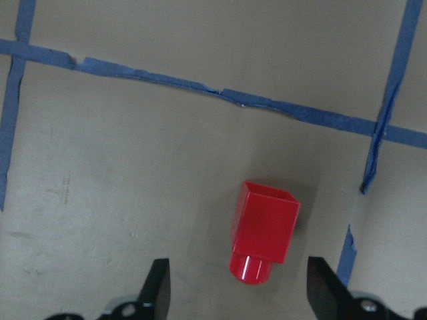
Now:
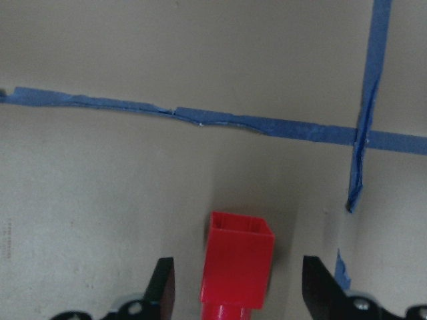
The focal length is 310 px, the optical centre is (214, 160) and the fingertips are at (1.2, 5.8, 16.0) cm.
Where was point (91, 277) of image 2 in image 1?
[135, 228]
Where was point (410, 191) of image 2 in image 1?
[416, 180]
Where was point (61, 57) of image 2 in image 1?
[127, 35]
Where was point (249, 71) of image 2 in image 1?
[289, 64]
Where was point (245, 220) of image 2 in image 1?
[274, 190]
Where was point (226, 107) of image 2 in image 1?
[266, 93]
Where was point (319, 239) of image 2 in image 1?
[333, 213]
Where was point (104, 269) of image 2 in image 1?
[146, 221]
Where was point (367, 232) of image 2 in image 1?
[376, 212]
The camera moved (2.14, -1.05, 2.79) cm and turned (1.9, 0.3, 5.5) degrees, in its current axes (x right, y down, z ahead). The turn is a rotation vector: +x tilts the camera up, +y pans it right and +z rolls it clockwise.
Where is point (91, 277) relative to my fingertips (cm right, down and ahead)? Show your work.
In image 1: (135, 228)
Lens distortion: small
Without the rotation = (135, 228) rotated by (-1.9, -0.3, -5.5) degrees = (140, 246)
Parallax in x = 140 - 91 = 49 px
Pixels from centre = 140 - 214 = -74 px
Depth = (focal length * move right - pixels from centre * move ahead) / parallax = (310 * 2.14 - (-74) * 2.79) / 49 = (663.4 - (-206.46)) / 49 = 869.86 / 49 = 17.8 cm
Right of the camera = (x - centre x) * depth / focal length = (91 - 214) * 17.8 / 310 = -7.1 cm
Down from the camera = (y - centre y) * depth / focal length = (277 - 160) * 17.8 / 310 = 6.7 cm
From the fingertips = (right, down, depth) - fingertips = (-7.1, 6.7, 17.8) - (1.2, 5.8, 16.0) = (-8.3, 0.9, 1.8) cm
If I closed now, would that point be between the fingertips? no
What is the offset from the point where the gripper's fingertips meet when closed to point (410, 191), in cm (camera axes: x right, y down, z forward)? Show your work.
In image 1: (416, 180)
Lens distortion: small
Without the rotation = (416, 180) rotated by (-1.9, -0.3, -5.5) degrees = (416, 171)
Parallax in y = 171 - 191 = -20 px
Pixels from centre = 171 - 160 = 11 px
Depth = (focal length * move down - pixels from centre * move ahead) / parallax = (310 * (-1.05) - 11 * 2.79) / (-20) = (-325.5 - 30.69) / (-20) = -356.19 / (-20) = 17.8 cm
Right of the camera = (x - centre x) * depth / focal length = (410 - 214) * 17.8 / 310 = 11.3 cm
Down from the camera = (y - centre y) * depth / focal length = (191 - 160) * 17.8 / 310 = 1.8 cm
From the fingertips = (right, down, depth) - fingertips = (11.3, 1.8, 17.8) - (1.2, 5.8, 16.0) = (10.1, -4.0, 1.8) cm
If I closed now, would that point be between the fingertips? no
